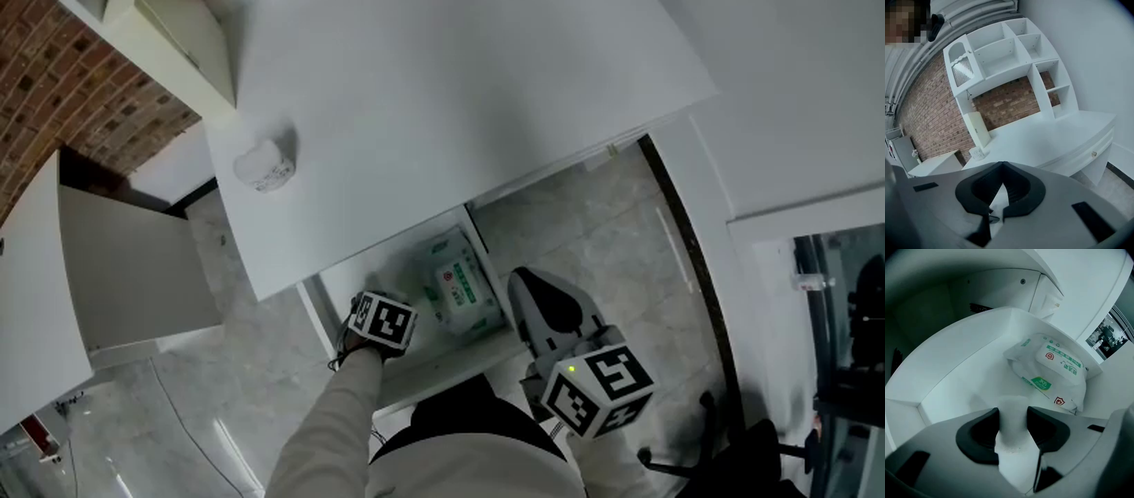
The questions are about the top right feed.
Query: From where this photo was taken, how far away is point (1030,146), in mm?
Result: around 361 mm
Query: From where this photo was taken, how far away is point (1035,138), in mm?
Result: around 413 mm
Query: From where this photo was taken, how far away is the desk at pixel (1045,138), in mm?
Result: around 370 mm
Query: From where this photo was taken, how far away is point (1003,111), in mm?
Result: around 832 mm
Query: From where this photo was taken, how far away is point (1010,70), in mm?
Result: around 497 mm
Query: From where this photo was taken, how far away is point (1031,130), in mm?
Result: around 569 mm
